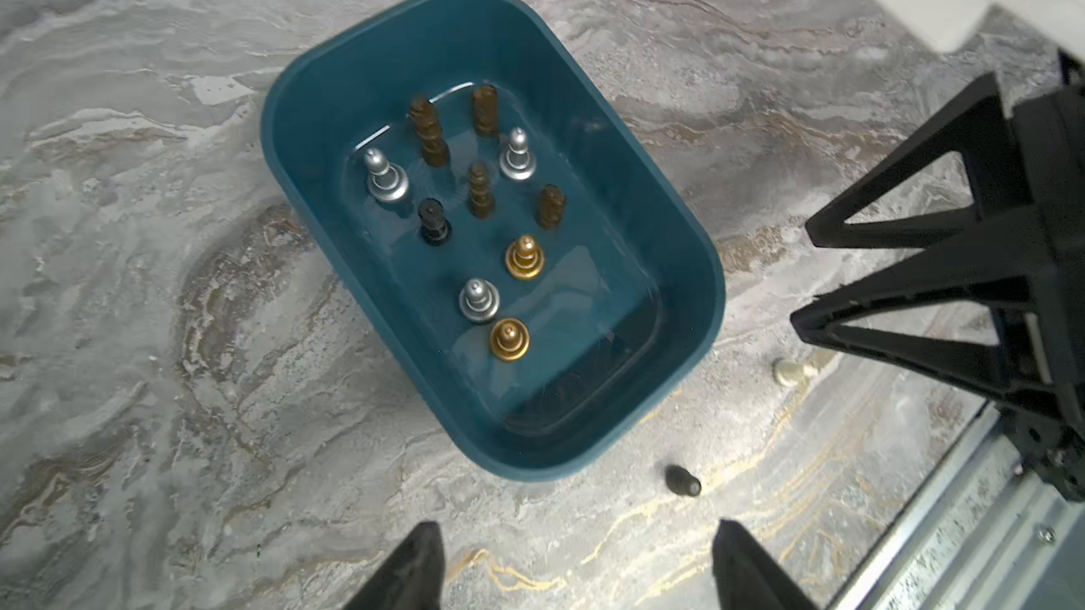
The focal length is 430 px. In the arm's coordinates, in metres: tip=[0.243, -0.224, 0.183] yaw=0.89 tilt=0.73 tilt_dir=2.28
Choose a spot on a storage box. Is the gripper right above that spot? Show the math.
Storage box: pixel (576, 460)
Spot straight below the gripper: (547, 482)
Error right in the picture: about 0.014 m
Error up in the picture: about 0.009 m
Picture right, in the arm's axes = (cos(yaw), sin(yaw)) = (cos(0.89), sin(0.89)) = (0.629, 0.777)
Picture up, in the arm's axes = (-sin(yaw), cos(yaw)) = (-0.777, 0.629)
Move = error right * picture right + error up * picture up = 0.014 * (0.629, 0.777) + 0.009 * (-0.777, 0.629) = (0.002, 0.017) m
Target = tip + move = (0.243, -0.224) + (0.002, 0.017) = (0.245, -0.207) m
Length of the move = sqrt(0.002^2 + 0.017^2) = 0.017 m
Lined up (within 0.02 m)? 0.017 < 0.02, so yes
